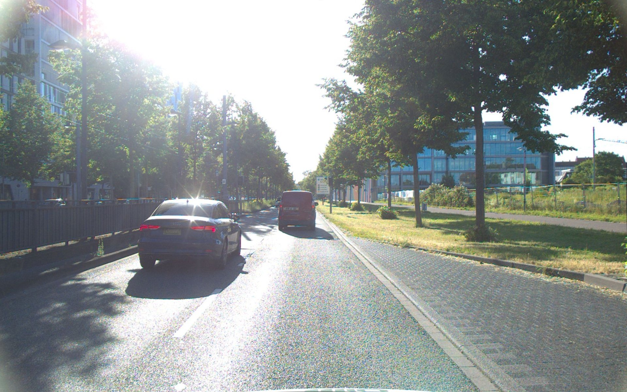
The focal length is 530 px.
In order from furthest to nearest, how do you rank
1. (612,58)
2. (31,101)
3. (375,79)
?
(31,101), (375,79), (612,58)

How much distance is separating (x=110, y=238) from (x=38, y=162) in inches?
1912

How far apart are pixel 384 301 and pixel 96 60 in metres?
12.8

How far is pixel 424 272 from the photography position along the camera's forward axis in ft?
34.4

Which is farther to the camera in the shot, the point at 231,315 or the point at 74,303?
the point at 74,303

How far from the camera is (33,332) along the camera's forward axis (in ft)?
19.5

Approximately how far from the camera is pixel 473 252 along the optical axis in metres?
12.6

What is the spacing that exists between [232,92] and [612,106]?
1605 inches

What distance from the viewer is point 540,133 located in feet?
60.5

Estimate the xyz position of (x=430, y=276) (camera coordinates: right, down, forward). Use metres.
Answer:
(2.11, 1.51, 9.93)

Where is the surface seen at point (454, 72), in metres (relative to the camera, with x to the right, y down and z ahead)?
(4.56, -3.84, 17.66)

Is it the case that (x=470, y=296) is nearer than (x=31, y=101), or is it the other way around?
(x=470, y=296)

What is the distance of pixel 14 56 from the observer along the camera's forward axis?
313 inches

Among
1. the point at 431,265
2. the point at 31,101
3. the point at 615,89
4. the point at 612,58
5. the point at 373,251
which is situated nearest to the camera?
the point at 612,58

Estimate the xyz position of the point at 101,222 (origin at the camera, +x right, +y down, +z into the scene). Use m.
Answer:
(-5.51, 0.72, 13.39)

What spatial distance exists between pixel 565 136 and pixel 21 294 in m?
16.6

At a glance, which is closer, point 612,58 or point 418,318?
point 418,318

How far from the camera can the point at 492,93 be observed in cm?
1574

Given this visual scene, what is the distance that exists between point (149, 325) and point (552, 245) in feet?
40.1

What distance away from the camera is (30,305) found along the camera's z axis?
7470mm

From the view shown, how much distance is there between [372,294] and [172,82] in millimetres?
12598

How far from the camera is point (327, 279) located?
33.1 ft

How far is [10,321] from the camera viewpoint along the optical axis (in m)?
6.57
